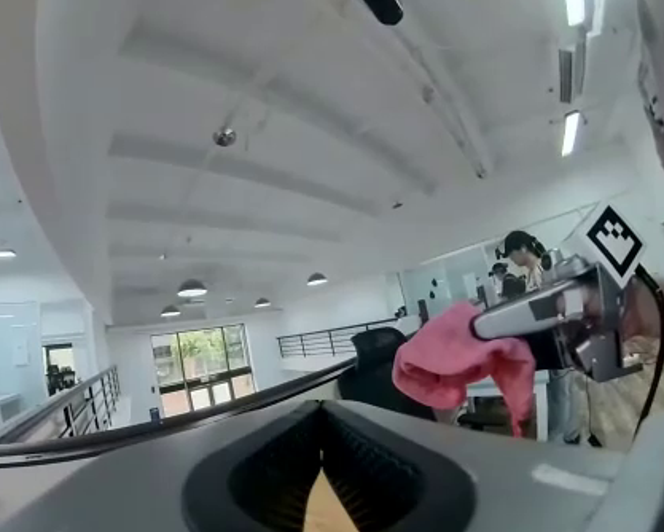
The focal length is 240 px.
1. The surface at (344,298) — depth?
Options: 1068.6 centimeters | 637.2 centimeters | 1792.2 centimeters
637.2 centimeters
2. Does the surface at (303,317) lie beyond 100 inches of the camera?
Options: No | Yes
Yes
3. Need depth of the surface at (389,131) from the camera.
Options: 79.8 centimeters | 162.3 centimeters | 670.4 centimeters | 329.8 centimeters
329.8 centimeters
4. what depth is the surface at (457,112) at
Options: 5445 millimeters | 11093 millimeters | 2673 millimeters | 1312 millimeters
2673 millimeters
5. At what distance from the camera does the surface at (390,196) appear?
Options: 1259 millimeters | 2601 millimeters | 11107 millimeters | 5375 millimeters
5375 millimeters
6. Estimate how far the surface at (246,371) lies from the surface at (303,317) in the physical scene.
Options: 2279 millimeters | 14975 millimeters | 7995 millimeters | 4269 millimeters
2279 millimeters
